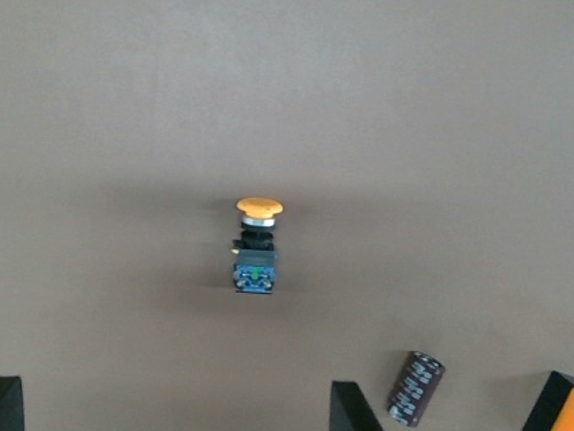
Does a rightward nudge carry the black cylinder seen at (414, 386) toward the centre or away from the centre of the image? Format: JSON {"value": "away from the centre"}
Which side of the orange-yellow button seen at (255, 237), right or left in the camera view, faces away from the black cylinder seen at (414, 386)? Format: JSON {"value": "left"}
